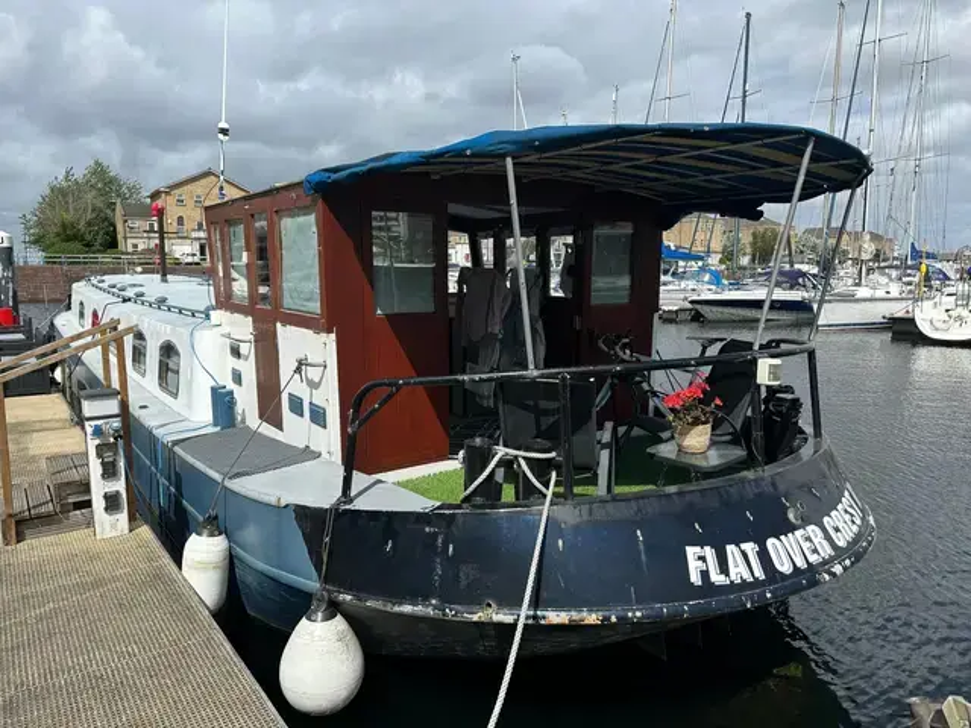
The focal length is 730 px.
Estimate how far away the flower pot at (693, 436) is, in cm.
467.6
